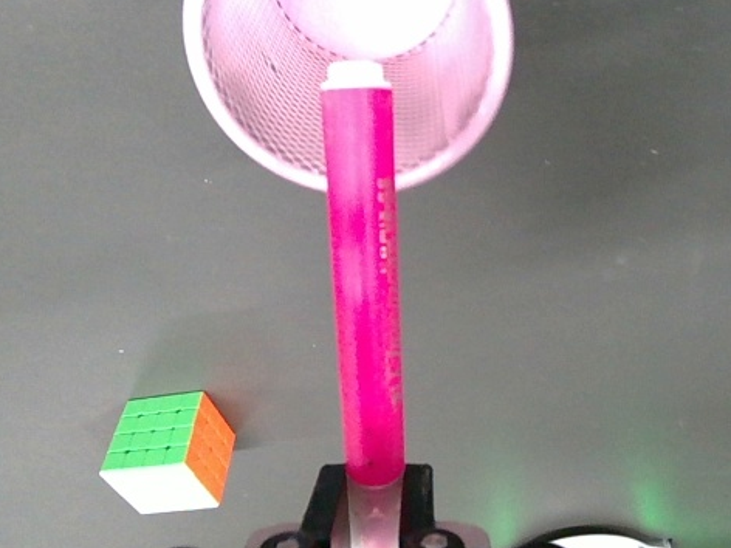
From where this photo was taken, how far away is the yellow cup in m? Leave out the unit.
Not in view

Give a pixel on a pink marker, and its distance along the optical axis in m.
(364, 325), 0.137m

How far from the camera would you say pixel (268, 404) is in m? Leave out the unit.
0.443

